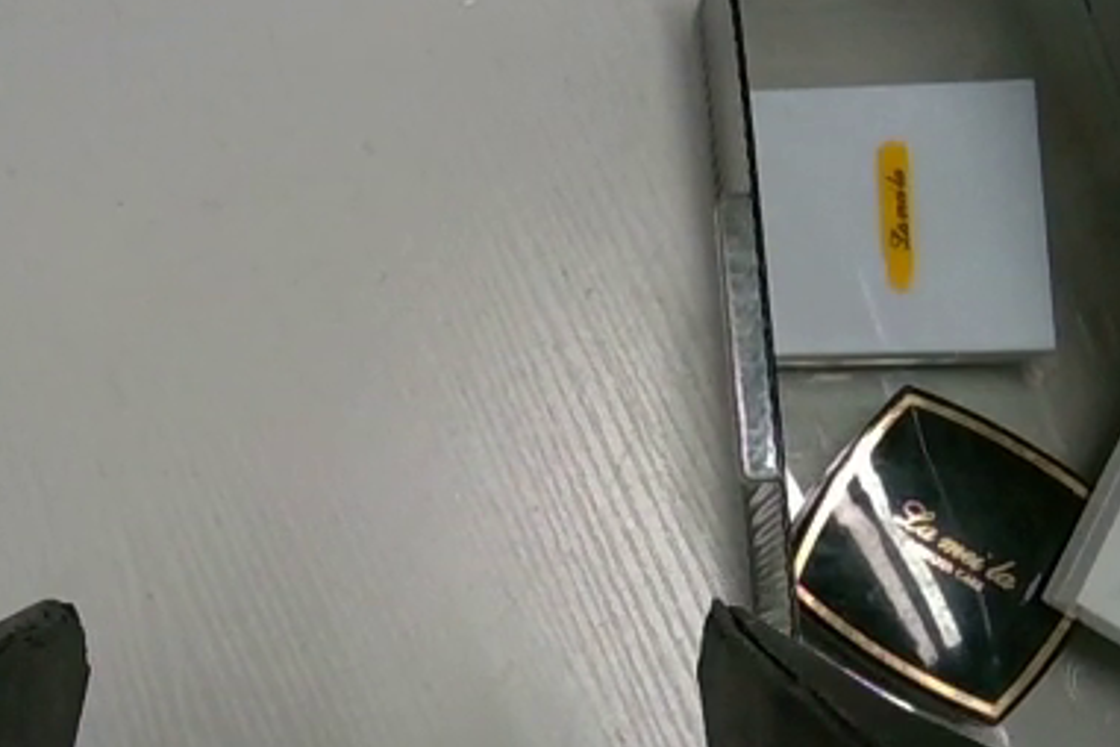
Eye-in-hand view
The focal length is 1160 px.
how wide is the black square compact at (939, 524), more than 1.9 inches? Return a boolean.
true
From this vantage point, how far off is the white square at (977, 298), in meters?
0.294 meters
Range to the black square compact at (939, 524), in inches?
11.0 inches
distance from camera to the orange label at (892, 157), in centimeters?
30.3 centimeters
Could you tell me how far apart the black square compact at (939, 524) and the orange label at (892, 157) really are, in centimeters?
10.0 centimeters
